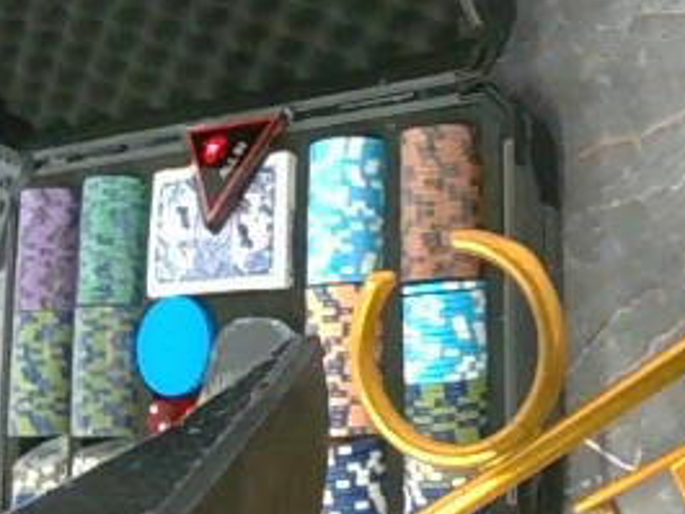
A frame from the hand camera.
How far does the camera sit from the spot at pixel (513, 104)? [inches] 19.4 in
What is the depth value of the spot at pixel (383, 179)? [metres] 0.520 m
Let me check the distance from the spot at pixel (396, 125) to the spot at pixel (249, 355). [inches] 5.2 in
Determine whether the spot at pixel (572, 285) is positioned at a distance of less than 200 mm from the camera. No
